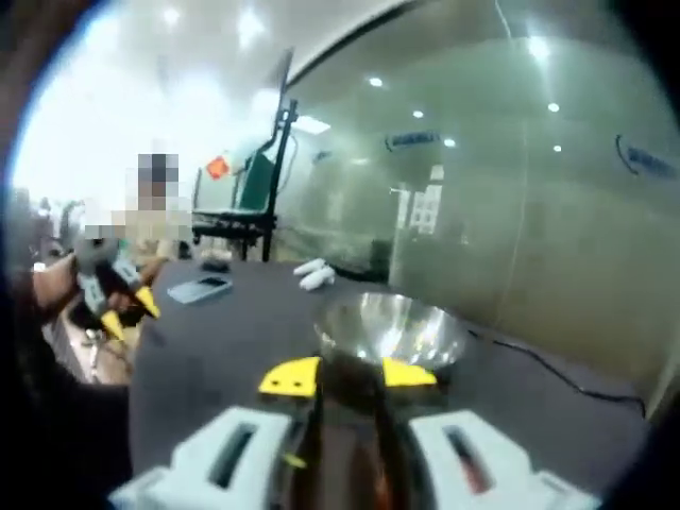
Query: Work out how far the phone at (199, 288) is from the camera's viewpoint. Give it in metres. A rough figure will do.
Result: I'd estimate 0.42 m.
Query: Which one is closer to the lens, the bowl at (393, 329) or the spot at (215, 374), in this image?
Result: Should be the spot at (215, 374).
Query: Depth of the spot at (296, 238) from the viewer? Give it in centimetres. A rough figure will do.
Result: About 135 cm from the camera.
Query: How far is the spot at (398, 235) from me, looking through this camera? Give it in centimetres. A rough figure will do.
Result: 75 cm or so.
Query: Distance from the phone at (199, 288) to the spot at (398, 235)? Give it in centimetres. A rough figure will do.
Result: Approximately 62 cm.
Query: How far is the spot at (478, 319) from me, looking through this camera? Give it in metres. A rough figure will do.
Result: Somewhere near 0.51 m.
